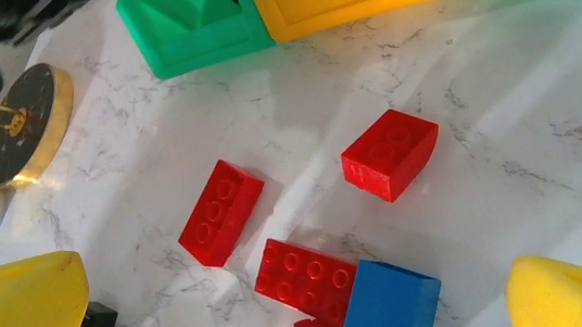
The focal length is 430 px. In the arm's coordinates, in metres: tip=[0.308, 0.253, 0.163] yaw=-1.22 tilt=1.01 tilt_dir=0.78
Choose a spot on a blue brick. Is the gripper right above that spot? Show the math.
Blue brick: pixel (390, 313)
Spot straight below the gripper: (468, 299)
Offset right in the picture ≈ -0.027 m
Offset up in the picture ≈ -0.007 m
Picture right, in the arm's axes = (cos(yaw), sin(yaw)) = (cos(-1.22), sin(-1.22)) = (0.344, -0.939)
Picture up, in the arm's axes = (-sin(yaw), cos(yaw)) = (0.939, 0.344)
Move = offset right × picture right + offset up × picture up = -0.027 × (0.344, -0.939) + (-0.007) × (0.939, 0.344) = (-0.016, 0.023) m
New position = tip + move = (0.308, 0.253) + (-0.016, 0.023) = (0.292, 0.276) m
Length of the move = √((-0.016)² + 0.023²) = 0.028 m
Lined up (within 0.02 m)? 0.028 ≥ 0.02, so no
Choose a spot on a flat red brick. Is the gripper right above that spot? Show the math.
Flat red brick: pixel (305, 269)
Spot straight below the gripper: (468, 299)
Offset right in the picture ≈ -0.078 m
Offset up in the picture ≈ 0.016 m
Picture right, in the arm's axes = (cos(yaw), sin(yaw)) = (cos(-1.22), sin(-1.22)) = (0.344, -0.939)
Picture up, in the arm's axes = (-sin(yaw), cos(yaw)) = (0.939, 0.344)
Move = offset right × picture right + offset up × picture up = -0.078 × (0.344, -0.939) + 0.016 × (0.939, 0.344) = (-0.012, 0.079) m
New position = tip + move = (0.308, 0.253) + (-0.012, 0.079) = (0.296, 0.332) m
Length of the move = √((-0.012)² + 0.079²) = 0.080 m
Lined up (within 0.02 m)? 0.080 ≥ 0.02, so no
